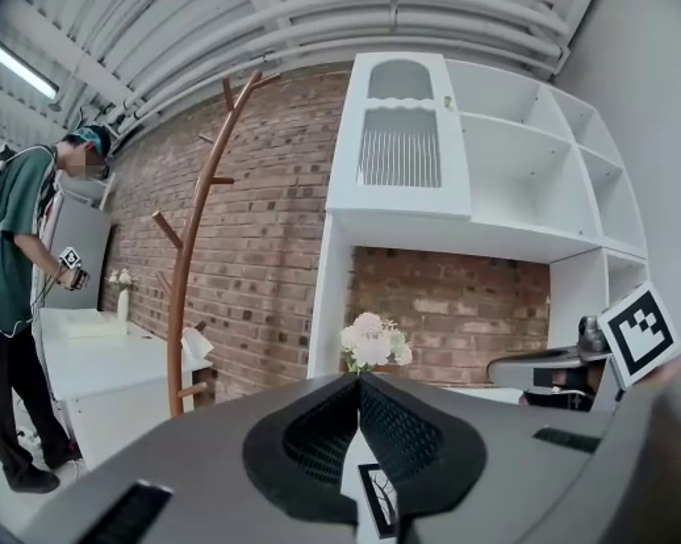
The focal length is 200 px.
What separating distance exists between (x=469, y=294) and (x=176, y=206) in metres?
1.494

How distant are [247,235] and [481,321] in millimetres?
965

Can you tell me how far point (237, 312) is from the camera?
0.769 m

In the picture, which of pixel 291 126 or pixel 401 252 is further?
pixel 291 126

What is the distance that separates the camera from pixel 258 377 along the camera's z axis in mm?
709

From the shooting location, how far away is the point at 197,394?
2.474 ft

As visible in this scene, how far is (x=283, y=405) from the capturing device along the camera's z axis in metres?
0.071

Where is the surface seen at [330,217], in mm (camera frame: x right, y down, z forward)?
(-22, -116, 417)

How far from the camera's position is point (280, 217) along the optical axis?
2.568 feet

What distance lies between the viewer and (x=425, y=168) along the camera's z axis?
354 mm

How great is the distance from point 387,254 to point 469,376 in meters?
0.525

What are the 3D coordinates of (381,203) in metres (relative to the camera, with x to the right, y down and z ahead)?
(0.081, -0.137, 0.376)

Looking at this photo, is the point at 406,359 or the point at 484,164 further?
the point at 484,164

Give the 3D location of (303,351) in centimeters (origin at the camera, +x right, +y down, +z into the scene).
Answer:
(-13.7, 28.7, 68.8)

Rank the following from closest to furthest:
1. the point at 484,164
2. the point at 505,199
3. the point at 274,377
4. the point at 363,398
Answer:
the point at 363,398, the point at 484,164, the point at 505,199, the point at 274,377

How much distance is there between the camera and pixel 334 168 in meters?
0.397

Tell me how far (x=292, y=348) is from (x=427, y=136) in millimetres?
762

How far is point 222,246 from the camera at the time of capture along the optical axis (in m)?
0.831

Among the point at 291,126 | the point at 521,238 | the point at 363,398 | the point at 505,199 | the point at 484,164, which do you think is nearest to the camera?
the point at 363,398

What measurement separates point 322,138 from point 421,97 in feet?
1.727

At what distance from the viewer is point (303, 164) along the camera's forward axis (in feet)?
2.600

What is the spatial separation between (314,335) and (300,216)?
0.526 metres

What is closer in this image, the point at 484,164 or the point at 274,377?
the point at 484,164
